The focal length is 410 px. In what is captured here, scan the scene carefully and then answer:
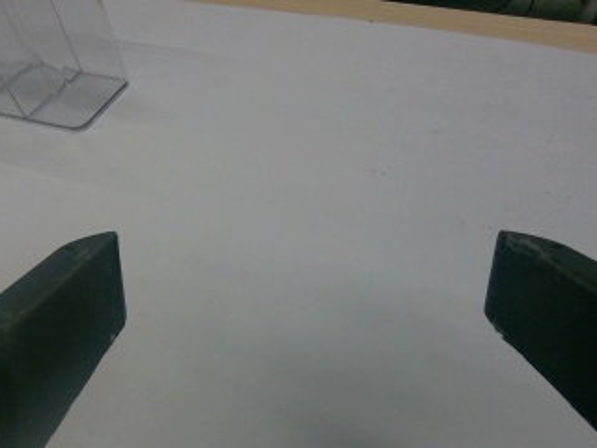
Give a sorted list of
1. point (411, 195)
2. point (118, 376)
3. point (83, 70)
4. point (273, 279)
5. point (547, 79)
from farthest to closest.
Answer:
point (547, 79) → point (83, 70) → point (411, 195) → point (273, 279) → point (118, 376)

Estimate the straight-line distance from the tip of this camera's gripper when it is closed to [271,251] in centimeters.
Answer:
7.6

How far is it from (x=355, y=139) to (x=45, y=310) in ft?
0.66

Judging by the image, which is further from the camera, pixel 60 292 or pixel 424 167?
pixel 424 167

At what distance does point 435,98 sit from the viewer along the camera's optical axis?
0.26 meters

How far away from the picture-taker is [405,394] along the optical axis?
0.15 metres

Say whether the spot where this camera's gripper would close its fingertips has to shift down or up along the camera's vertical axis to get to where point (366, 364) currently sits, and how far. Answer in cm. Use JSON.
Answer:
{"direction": "down", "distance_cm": 4.5}

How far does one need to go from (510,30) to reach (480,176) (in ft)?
0.70

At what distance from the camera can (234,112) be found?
0.25 meters

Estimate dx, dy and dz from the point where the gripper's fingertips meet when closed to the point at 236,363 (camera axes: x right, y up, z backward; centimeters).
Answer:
(-2.4, -4.5, -4.1)

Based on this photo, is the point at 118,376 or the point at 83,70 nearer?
the point at 118,376

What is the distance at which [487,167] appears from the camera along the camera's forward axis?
0.737ft

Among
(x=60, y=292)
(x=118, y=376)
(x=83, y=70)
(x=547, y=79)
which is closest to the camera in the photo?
(x=60, y=292)

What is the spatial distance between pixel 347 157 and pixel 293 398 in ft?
0.43

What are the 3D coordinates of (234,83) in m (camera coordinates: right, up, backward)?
(-0.044, 0.096, -0.272)

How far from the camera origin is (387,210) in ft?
0.67

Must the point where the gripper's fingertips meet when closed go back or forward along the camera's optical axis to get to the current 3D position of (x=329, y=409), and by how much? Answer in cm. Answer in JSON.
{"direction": "forward", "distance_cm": 3.2}

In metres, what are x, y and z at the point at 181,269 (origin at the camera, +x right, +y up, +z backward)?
(-0.053, -0.021, -0.179)

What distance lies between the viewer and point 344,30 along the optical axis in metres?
0.32

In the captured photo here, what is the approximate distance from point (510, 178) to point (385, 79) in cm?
10.6

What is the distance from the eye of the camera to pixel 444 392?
0.15 metres

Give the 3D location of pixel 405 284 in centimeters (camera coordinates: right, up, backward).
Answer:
(4.6, -2.6, -17.8)

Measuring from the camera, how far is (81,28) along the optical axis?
227 millimetres

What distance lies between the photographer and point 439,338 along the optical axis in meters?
0.16

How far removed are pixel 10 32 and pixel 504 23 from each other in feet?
1.24

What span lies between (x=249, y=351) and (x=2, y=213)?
0.15 meters

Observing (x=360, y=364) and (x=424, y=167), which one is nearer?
(x=360, y=364)
